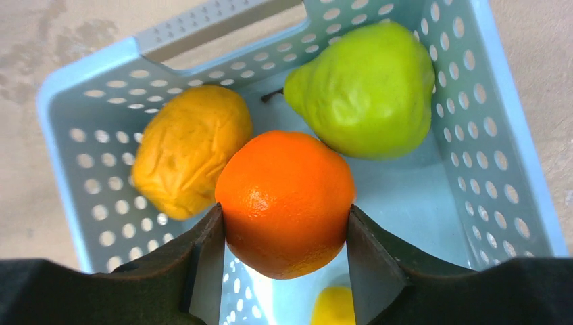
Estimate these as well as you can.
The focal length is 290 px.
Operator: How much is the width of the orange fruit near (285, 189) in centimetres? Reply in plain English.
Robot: The orange fruit near (285, 189): about 6.3 cm.
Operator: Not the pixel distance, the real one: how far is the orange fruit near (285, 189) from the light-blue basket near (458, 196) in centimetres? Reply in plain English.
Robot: Around 12.0 cm, point to point.
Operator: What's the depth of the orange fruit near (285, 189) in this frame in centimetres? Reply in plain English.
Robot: Around 12.4 cm.
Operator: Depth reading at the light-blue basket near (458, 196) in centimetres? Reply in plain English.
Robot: That's 18.0 cm.
